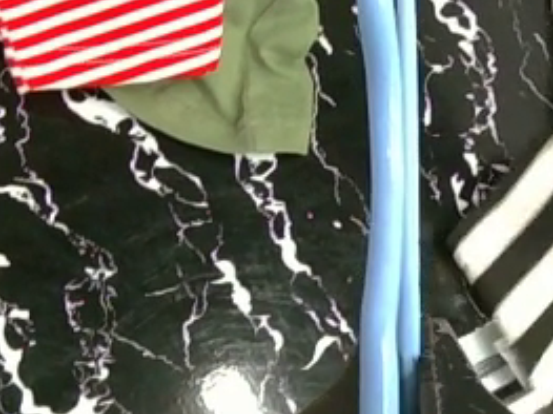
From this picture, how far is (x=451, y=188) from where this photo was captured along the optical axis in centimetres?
45.7

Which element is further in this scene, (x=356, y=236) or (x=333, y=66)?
(x=333, y=66)

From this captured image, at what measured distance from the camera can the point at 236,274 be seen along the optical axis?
41.3cm

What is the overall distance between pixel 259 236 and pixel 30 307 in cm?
11.0

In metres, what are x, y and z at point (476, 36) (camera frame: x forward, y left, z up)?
(0.495, -0.123, 0.105)

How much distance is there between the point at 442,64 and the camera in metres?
0.48

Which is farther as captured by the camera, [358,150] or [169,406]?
[358,150]

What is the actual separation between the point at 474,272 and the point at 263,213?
0.12m

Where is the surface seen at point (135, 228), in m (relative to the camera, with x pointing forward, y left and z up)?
(0.409, 0.065, -0.010)

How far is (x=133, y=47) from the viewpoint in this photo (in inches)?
15.58

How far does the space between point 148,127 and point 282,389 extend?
14.6cm

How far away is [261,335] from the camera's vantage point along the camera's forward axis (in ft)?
1.33

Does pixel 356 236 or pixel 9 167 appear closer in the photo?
pixel 9 167

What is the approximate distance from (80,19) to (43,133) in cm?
5.8

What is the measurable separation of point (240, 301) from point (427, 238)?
0.358 ft

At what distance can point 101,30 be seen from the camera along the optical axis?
39.5cm

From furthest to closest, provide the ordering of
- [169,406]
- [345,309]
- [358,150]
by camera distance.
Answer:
1. [358,150]
2. [345,309]
3. [169,406]

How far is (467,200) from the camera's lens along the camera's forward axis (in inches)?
17.99

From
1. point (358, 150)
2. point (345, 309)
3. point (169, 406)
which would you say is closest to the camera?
point (169, 406)

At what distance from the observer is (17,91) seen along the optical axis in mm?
418

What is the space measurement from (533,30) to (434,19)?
7.0 cm

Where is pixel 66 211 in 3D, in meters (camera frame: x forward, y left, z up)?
(0.405, 0.096, -0.002)

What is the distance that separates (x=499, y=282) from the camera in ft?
1.40
